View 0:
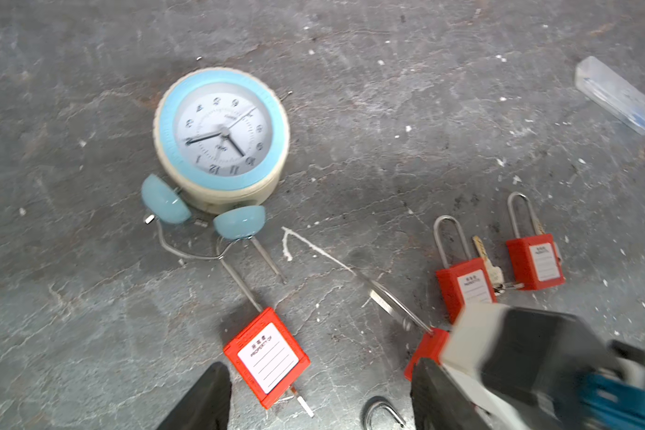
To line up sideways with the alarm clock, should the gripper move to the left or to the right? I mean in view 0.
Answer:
Left
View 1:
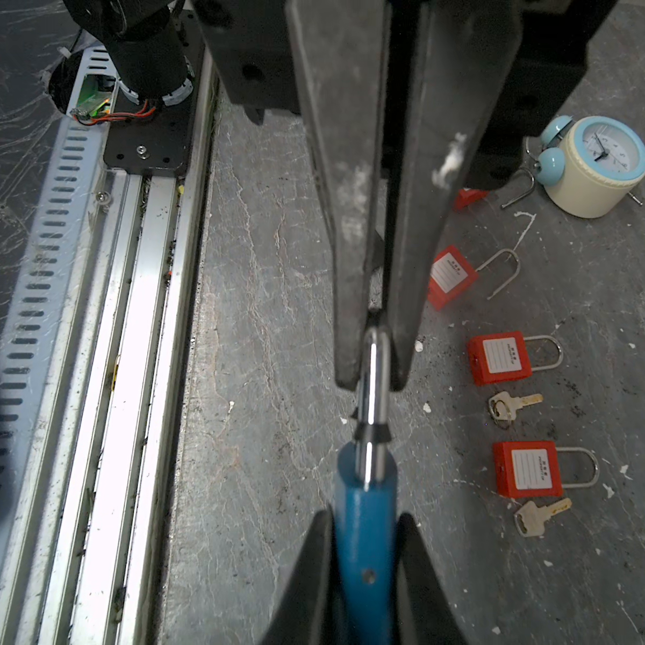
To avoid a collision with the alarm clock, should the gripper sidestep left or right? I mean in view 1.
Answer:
Left
